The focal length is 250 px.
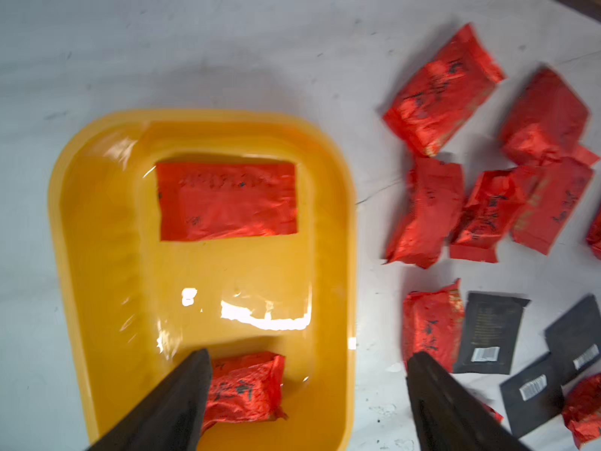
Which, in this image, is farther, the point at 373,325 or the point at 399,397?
the point at 399,397

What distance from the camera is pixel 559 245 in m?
0.27

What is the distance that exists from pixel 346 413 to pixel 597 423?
34.1cm

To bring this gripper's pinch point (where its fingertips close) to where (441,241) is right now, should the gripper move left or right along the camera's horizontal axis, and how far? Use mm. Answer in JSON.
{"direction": "right", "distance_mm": 118}

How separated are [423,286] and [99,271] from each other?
0.876ft

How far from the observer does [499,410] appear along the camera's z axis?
0.30 m

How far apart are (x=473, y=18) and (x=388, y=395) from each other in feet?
1.14

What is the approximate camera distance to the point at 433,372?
78mm

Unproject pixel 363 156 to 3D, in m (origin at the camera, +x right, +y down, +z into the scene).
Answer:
(0.055, -0.057, 0.218)

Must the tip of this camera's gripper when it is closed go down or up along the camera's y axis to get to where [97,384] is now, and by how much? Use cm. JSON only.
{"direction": "down", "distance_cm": 4.1}

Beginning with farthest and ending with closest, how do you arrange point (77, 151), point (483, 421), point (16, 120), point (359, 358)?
point (359, 358), point (16, 120), point (77, 151), point (483, 421)

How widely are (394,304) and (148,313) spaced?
0.713 ft

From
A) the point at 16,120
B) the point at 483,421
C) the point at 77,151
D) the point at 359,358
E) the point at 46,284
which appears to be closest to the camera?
the point at 483,421

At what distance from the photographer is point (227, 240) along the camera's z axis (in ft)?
0.69

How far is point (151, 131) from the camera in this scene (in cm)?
16.8

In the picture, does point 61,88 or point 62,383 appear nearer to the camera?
point 61,88

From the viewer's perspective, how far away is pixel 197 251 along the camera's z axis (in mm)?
208

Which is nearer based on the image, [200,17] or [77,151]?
[77,151]

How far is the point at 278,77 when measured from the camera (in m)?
0.20

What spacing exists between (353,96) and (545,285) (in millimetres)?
297

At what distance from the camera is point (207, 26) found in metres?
0.18

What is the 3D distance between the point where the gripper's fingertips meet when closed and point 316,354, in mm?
156

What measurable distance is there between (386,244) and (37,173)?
0.27 meters

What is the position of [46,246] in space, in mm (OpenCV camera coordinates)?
(-185, 14, 193)

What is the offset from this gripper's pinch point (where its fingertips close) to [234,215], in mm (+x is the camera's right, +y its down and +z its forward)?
(-55, -56, 99)

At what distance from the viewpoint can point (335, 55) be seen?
20.0 centimetres

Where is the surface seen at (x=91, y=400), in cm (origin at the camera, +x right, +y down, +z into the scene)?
(-12.3, 9.6, 15.6)
